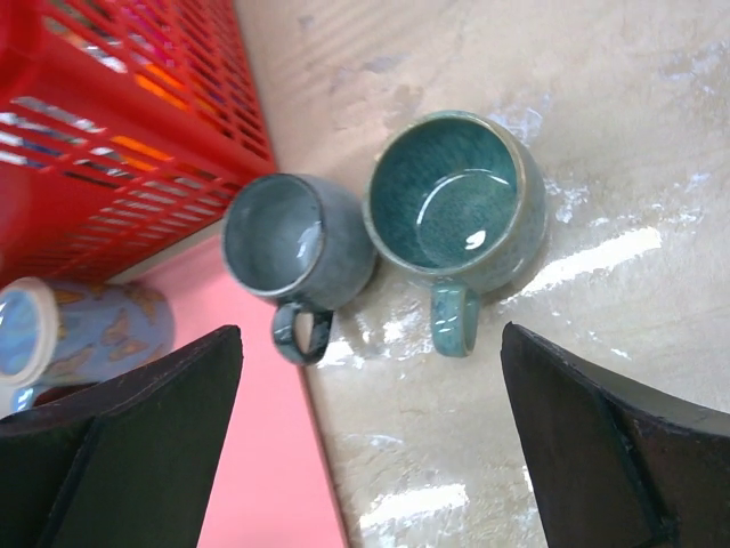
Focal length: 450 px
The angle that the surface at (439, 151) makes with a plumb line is 3°.
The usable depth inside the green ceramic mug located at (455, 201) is 75 mm.
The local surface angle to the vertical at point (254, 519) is 89°.
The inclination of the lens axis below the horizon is 65°.
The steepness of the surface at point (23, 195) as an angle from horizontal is 84°.
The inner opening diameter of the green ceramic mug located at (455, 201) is 87 mm.
